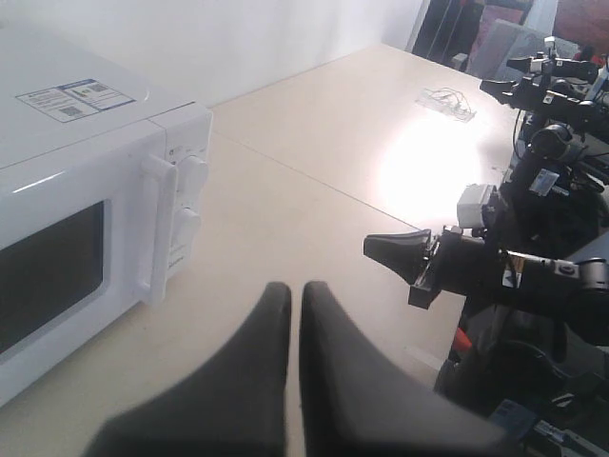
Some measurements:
range to the surface at (212, 277) = 26.5 inches.
range to the surface at (520, 271) = 18.3 inches.
range to the surface at (359, 291) = 28.2 inches.
range to the surface at (314, 132) = 44.9 inches.
range to the surface at (80, 29) = 28.8 inches.
range to the surface at (227, 422) = 2.2 inches.
